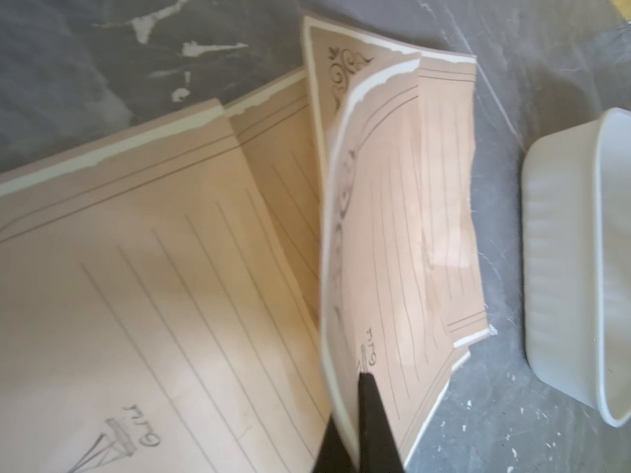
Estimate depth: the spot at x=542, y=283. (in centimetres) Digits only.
22.6
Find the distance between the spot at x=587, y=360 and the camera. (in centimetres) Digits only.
19.7
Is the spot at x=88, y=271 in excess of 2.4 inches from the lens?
Yes.
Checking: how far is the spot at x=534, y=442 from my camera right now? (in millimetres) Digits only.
275
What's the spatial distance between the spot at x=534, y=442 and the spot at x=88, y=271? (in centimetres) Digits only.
38.1
